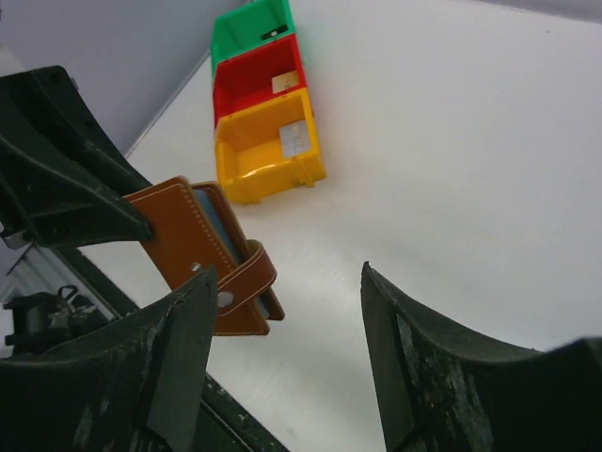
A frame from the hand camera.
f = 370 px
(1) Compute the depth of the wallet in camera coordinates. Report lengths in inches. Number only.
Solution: 8.1
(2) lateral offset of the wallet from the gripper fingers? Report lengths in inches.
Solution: 2.1 left
